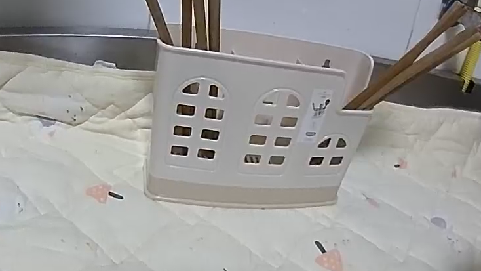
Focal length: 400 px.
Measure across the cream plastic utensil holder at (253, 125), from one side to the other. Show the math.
Physical size ≈ 15.3 cm
Opposite edges: (252, 206), (268, 36)
Size in pixels = sqrt((268 - 252)^2 + (206 - 36)^2) = 171 px
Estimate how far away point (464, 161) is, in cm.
48.8
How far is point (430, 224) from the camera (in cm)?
37.3
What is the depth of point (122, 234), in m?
0.317
